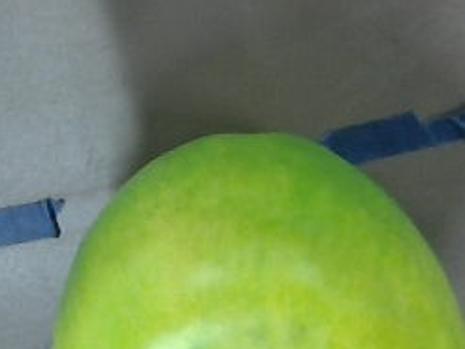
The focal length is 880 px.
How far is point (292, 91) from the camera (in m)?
0.204
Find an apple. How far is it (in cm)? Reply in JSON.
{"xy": [260, 334], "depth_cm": 15.3}
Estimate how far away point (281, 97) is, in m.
0.205
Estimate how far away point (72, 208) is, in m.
0.216
